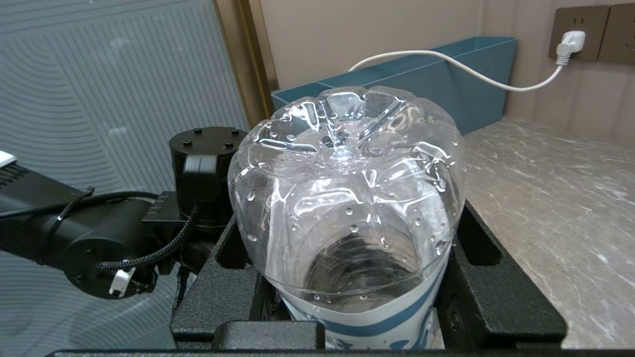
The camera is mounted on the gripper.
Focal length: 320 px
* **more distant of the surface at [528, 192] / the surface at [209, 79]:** surface at [209, 79]
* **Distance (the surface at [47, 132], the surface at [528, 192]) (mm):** 785
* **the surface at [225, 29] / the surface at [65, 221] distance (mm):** 443
